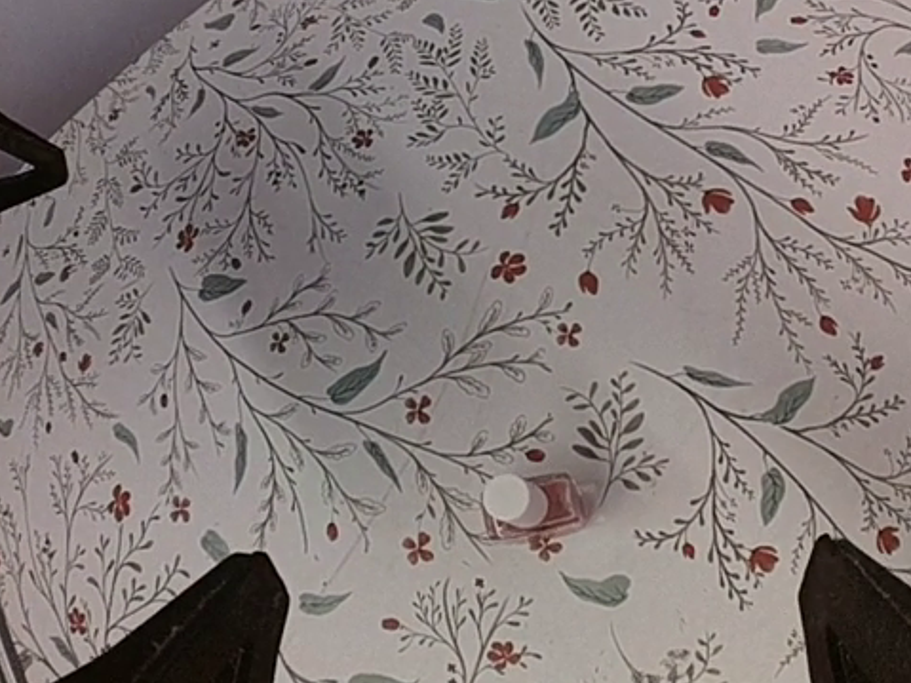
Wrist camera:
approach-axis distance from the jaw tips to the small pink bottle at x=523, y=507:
0.080 metres
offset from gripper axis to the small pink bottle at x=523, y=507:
left by 0.003 metres and down by 0.064 metres
